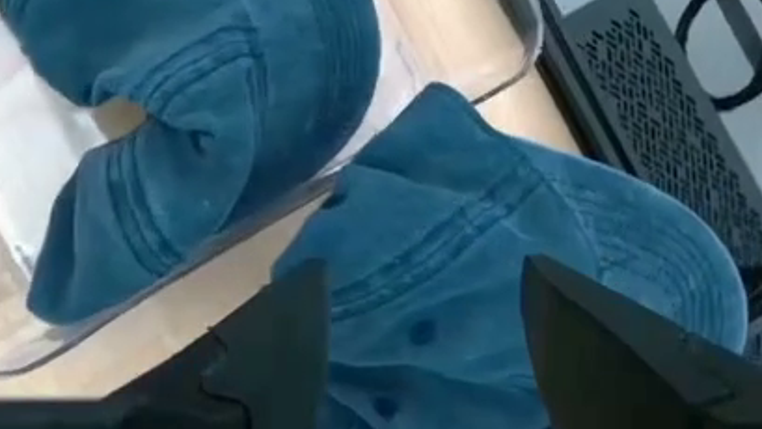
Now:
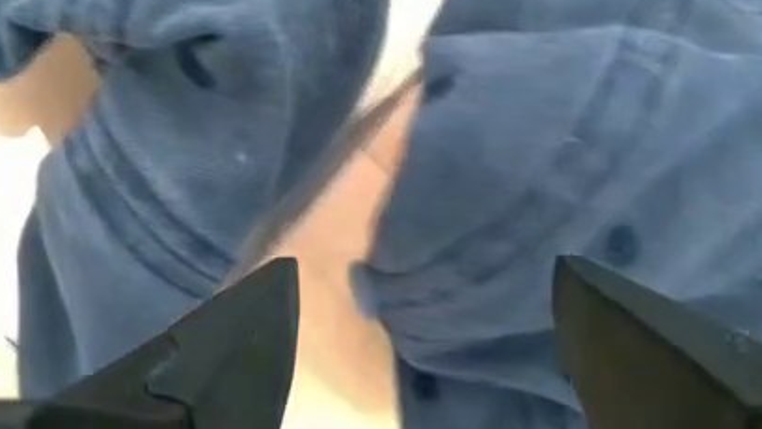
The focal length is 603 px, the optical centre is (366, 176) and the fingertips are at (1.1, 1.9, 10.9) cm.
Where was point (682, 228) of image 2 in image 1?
[466, 334]
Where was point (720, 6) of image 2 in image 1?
[551, 200]
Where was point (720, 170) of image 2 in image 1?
[504, 306]
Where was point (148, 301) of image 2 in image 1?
[127, 269]
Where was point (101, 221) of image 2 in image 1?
[113, 213]
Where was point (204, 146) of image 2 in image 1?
[185, 190]
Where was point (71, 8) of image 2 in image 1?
[136, 91]
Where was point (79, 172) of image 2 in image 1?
[109, 179]
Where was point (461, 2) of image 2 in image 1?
[377, 145]
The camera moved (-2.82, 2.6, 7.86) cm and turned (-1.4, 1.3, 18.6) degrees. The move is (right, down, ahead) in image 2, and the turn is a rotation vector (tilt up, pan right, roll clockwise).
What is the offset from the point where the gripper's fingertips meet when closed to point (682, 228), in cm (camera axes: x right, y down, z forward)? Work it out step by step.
In image 1: (466, 334)
Lens distortion: small
With the camera's turn undone = (466, 334) rotated by (1.4, -1.3, -18.6) degrees = (494, 280)
Parallax in x = 494 - 682 = -188 px
Pixels from centre = 494 - 366 = 128 px
Depth = (focal length * move right - pixels from centre * move ahead) / parallax = (603 * (-2.82) - 128 * 7.86) / (-188) = (-1700.46 - 1006.08) / (-188) = -2706.54 / (-188) = 14.4 cm
Right of the camera = (x - centre x) * depth / focal length = (682 - 366) * 14.4 / 603 = 7.5 cm
Down from the camera = (y - centre y) * depth / focal length = (228 - 176) * 14.4 / 603 = 1.2 cm
Offset = (right, down, depth) - fingertips = (7.5, 1.2, 14.4) - (1.1, 1.9, 10.9) = (6.4, -0.7, 3.5) cm
Between the fingers? no
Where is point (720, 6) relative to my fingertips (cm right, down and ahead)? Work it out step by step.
In image 1: (551, 200)
Lens distortion: small
With the camera's turn undone = (551, 200) rotated by (1.4, -1.3, -18.6) degrees = (532, 128)
Parallax in x = 532 - 720 = -188 px
Pixels from centre = 532 - 366 = 166 px
Depth = (focal length * move right - pixels from centre * move ahead) / parallax = (603 * (-2.82) - 166 * 7.86) / (-188) = (-1700.46 - 1304.76) / (-188) = -3005.22 / (-188) = 16.0 cm
Right of the camera = (x - centre x) * depth / focal length = (720 - 366) * 16.0 / 603 = 9.4 cm
Down from the camera = (y - centre y) * depth / focal length = (6 - 176) * 16.0 / 603 = -4.5 cm
Offset = (right, down, depth) - fingertips = (9.4, -4.5, 16.0) - (1.1, 1.9, 10.9) = (8.3, -6.4, 5.1) cm
Between the fingers? no
